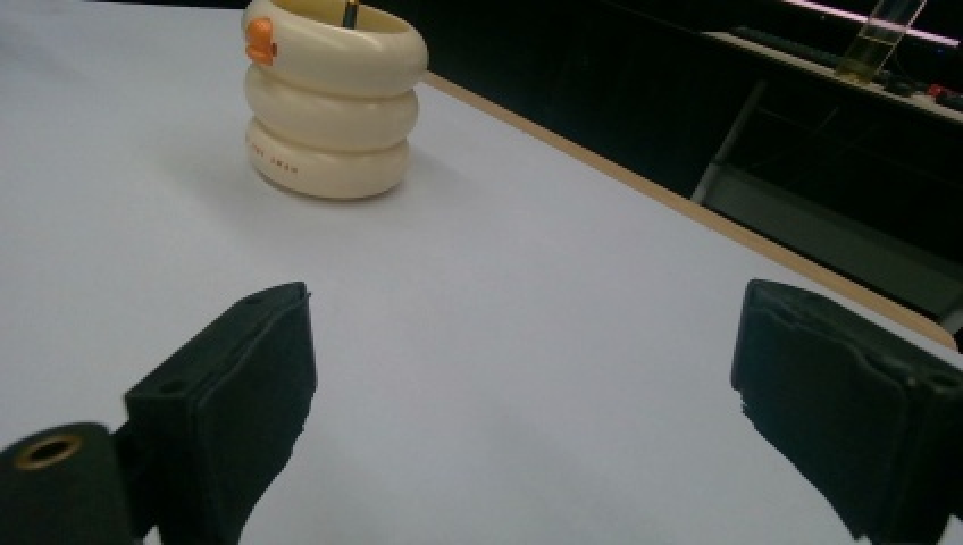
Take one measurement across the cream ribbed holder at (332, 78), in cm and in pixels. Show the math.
True span ~ 9.5 cm
Edges: (248, 99), (416, 99)
Apparent span = 416 - 248 = 168 px
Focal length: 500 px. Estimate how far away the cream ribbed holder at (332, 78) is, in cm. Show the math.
Distance from the camera = focal length * true span / apparent span = 500 * 9.5 / 168 = 28.3 cm
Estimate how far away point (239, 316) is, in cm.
7.6
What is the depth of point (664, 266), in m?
0.348
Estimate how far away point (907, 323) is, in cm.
39.8
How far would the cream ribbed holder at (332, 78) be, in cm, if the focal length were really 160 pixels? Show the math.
Distance from the camera = focal length * true span / apparent span = 160 * 9.5 / 168 = 9.0 cm
